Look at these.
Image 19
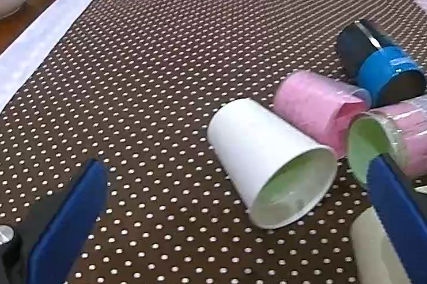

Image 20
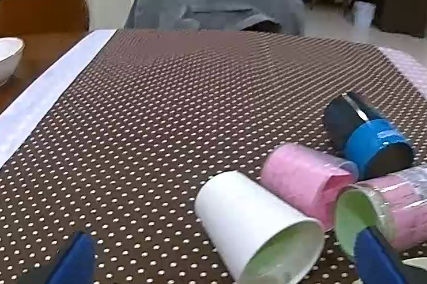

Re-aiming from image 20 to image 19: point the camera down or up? down
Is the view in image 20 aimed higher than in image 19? yes
